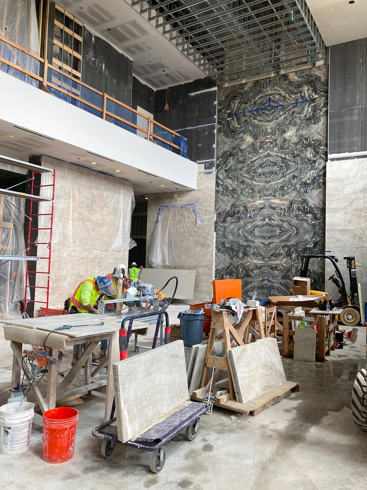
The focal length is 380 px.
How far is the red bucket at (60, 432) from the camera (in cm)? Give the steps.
Endpoints: (60, 407), (60, 463)
True size ≈ 38.5 cm
Size in pixels = 463 - 407 = 56 px
Distance = focal length · true size / size in pixels = 380 · 38.5 / 56 = 261.2 cm
